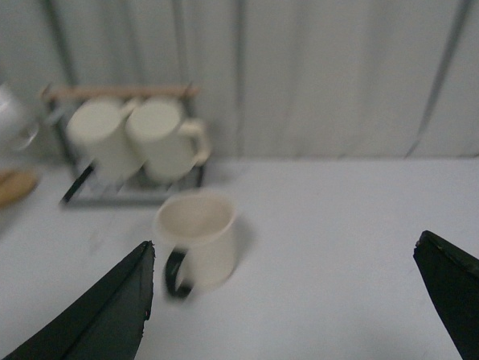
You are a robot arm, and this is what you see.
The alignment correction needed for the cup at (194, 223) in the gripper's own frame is 7.9cm to the left and 21.2cm down.
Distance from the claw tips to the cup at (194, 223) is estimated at 34.9cm.
